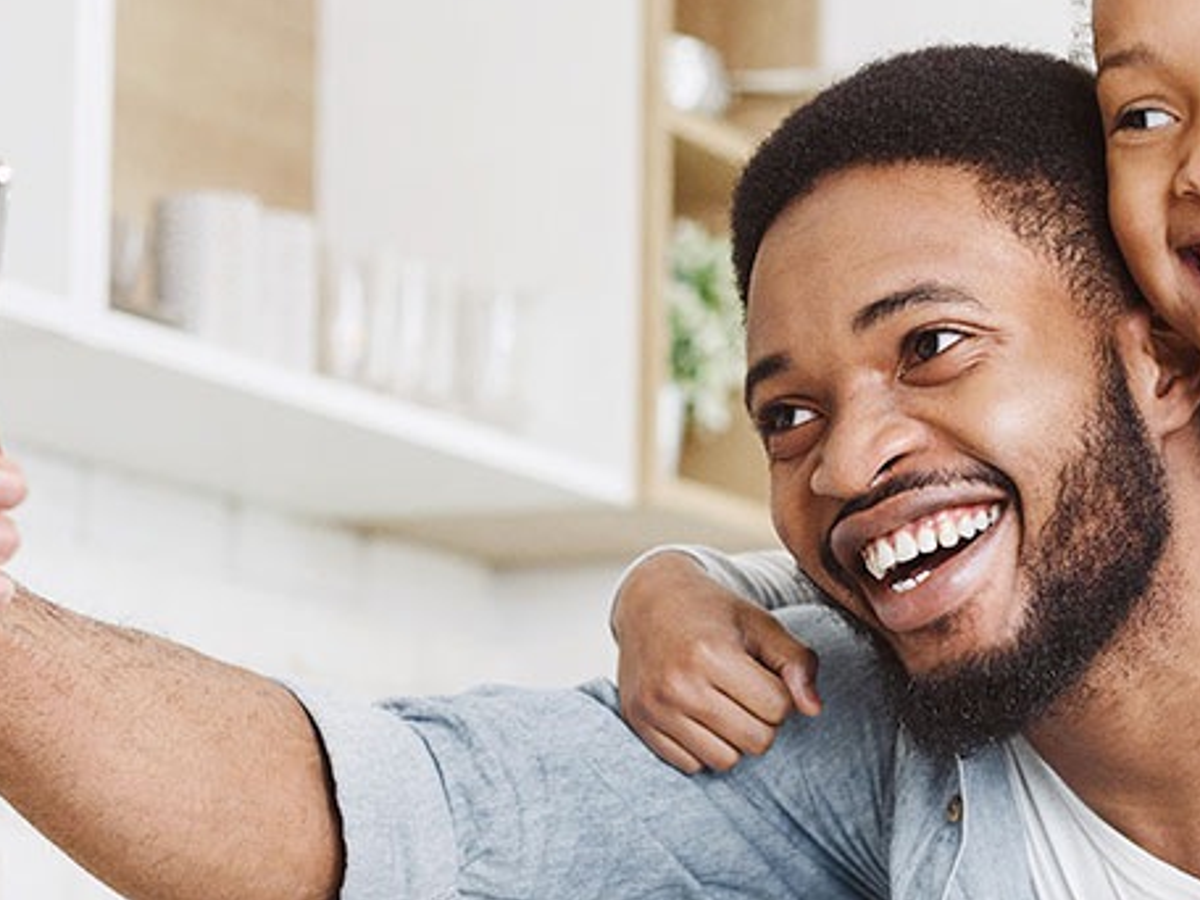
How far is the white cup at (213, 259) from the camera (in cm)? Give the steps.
Endpoints: (210, 191), (211, 342)
Actual span ≈ 13.1 cm
Span in the image = √((211 − 210)² + (342 − 191)²) = 151 px
Focal length ≈ 2890 px
Distance = focal length × actual span / span in the image = 2890 × 13.1 / 151 = 250.7 cm
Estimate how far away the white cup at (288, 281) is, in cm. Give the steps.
Endpoints: (288, 211), (288, 367)
Actual span ≈ 14.1 cm
Span in the image = 367 − 211 = 156 px
Distance = focal length × actual span / span in the image = 2890 × 14.1 / 156 = 261.2 cm
